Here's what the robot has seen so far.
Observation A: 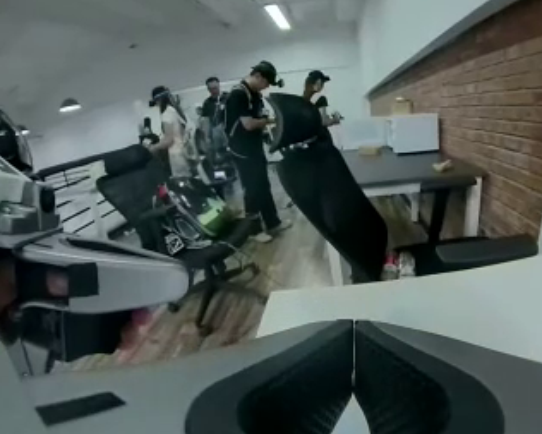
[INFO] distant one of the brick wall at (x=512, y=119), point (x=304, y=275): Point (x=304, y=275)
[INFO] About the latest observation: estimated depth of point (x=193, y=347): 1.514 m
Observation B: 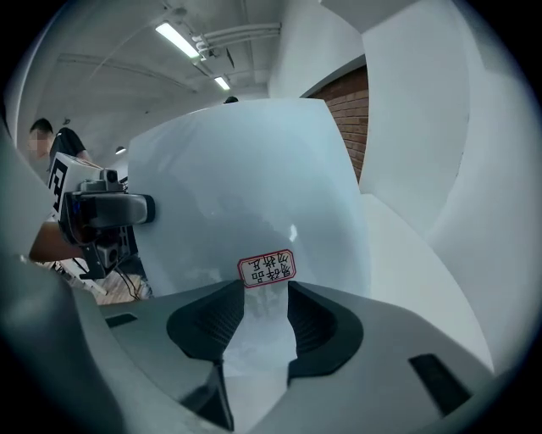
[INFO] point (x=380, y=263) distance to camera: 0.234 m
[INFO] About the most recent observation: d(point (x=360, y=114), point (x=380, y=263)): 0.921 m
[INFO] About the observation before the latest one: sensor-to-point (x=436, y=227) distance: 0.966 m
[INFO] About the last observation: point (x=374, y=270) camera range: 0.225 m
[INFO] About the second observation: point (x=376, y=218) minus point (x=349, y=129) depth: -0.406 m
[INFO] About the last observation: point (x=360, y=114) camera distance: 0.599 m
